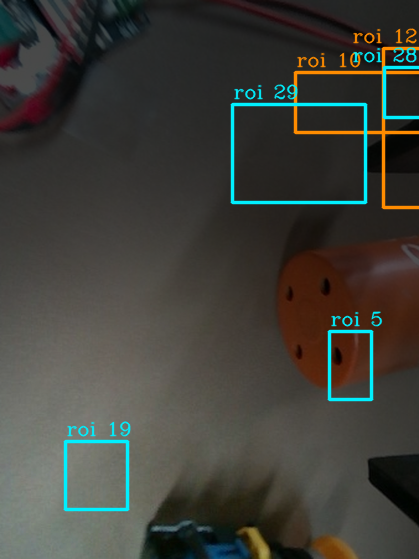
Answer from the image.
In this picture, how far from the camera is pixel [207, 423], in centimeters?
17.0
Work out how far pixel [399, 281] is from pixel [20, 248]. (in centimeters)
11.4
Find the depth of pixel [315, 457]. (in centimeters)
19.1
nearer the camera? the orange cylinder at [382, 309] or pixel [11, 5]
pixel [11, 5]
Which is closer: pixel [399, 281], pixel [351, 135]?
pixel [399, 281]
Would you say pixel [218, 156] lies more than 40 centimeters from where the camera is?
no
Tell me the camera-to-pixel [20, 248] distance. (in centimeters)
13.9
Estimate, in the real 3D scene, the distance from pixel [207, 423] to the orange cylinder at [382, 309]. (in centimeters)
7.2
